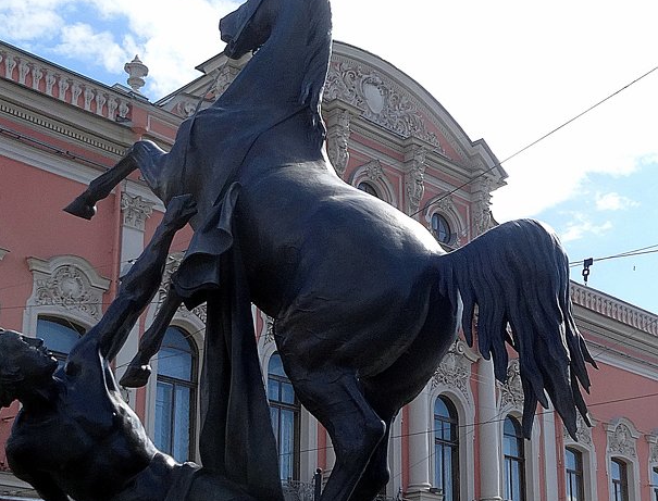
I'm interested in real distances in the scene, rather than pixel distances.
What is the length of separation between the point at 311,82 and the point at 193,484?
1.40 meters

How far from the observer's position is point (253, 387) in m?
3.61

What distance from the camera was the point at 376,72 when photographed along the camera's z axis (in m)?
20.9

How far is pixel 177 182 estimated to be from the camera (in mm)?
3981

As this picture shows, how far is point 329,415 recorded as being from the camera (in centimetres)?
327

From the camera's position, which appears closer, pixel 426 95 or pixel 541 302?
pixel 541 302

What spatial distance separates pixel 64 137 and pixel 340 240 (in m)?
13.0

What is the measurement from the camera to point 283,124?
12.8ft

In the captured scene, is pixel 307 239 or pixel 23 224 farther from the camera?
pixel 23 224

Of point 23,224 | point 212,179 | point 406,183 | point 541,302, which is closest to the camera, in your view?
point 541,302

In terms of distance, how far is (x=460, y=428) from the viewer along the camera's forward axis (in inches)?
816

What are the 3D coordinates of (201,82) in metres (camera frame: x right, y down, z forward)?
(-2.01, -2.67, 18.78)

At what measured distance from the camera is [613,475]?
2392 centimetres

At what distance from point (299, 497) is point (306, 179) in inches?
543

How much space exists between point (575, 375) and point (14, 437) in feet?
5.32

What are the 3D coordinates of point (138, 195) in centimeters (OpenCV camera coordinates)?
(-263, -77, 1633)

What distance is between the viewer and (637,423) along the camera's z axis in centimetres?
2463

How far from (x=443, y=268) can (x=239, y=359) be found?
0.72 metres

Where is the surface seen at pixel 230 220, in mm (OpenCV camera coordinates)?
(-296, -91, 3543)

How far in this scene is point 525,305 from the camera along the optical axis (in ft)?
10.6

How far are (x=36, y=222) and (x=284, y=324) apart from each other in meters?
12.5

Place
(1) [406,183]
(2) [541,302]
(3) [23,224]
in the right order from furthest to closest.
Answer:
(1) [406,183], (3) [23,224], (2) [541,302]

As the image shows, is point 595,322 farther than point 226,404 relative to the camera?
Yes
